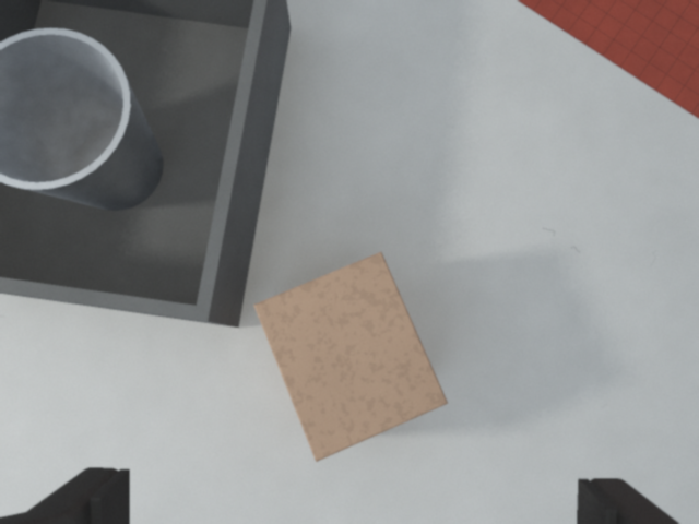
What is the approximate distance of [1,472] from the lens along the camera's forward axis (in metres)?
0.285

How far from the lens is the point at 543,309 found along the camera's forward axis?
0.993 feet

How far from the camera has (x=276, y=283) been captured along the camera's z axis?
0.303 meters

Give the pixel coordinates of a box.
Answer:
(350,356)

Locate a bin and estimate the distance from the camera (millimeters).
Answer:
[190, 133], 313 millimeters

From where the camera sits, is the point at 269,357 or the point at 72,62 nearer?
the point at 72,62

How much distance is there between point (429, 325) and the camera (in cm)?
30.0

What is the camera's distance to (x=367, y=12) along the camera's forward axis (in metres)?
0.330

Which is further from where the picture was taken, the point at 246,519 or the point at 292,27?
the point at 292,27

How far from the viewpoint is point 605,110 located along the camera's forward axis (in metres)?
0.322

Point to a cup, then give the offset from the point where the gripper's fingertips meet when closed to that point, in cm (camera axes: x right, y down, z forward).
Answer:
(73, 122), offset (-15.1, -13.1, 17.1)

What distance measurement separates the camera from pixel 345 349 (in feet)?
0.771

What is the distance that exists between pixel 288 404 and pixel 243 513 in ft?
0.198

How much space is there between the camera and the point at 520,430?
0.958 ft

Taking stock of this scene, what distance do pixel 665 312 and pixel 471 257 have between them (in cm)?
11.3

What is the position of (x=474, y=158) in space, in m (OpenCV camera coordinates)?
(0.074, -0.061, 0.316)

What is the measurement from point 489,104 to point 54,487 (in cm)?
32.4

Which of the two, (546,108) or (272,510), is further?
(546,108)

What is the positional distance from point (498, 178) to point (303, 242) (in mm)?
120

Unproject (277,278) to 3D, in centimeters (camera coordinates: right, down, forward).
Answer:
(-4.0, 1.0, 30.3)
